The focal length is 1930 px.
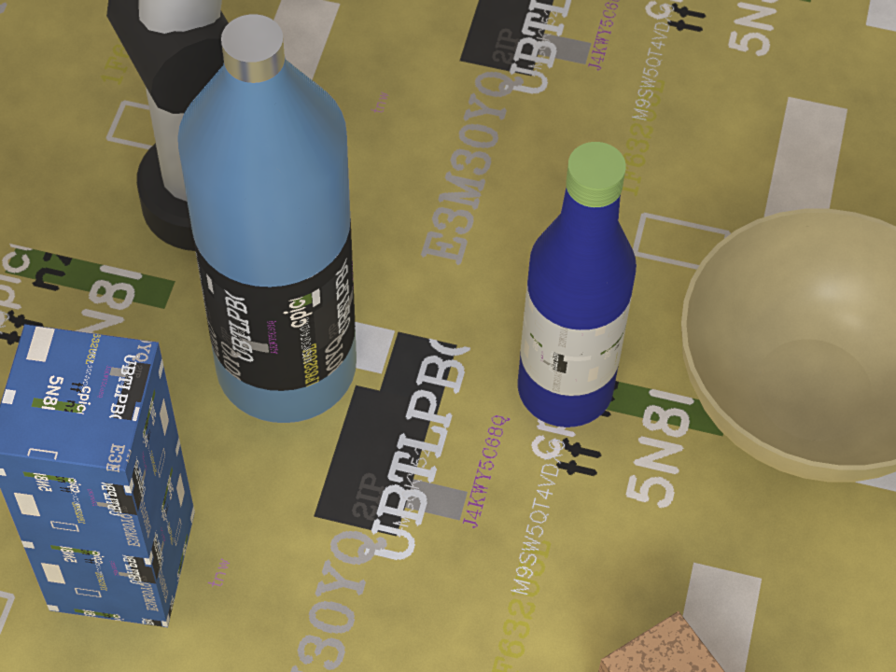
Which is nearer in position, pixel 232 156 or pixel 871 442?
pixel 232 156

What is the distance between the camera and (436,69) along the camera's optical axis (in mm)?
1328

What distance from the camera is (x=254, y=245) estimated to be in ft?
3.335

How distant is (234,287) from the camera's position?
1.059m

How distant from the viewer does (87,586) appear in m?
1.076

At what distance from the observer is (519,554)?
114.0 cm

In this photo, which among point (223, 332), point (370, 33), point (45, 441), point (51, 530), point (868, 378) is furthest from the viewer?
point (370, 33)

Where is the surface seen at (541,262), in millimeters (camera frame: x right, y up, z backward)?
(52, 40, -1067)

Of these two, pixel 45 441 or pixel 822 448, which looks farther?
pixel 822 448

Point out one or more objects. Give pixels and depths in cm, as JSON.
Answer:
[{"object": "box", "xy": [95, 473], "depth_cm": 95.0}, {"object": "bowl", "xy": [800, 343], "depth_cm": 121.5}]

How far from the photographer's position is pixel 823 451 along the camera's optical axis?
1.173 meters

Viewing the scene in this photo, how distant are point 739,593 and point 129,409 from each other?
38.8 cm

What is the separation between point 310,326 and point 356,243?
6.57 inches

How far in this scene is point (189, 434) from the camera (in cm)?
117.8

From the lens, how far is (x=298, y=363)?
44.28 inches

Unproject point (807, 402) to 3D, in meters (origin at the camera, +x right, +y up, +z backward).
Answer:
(0.222, -0.041, -1.193)

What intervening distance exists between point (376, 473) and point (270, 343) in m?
0.117

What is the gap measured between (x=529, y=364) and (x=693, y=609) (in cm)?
17.2
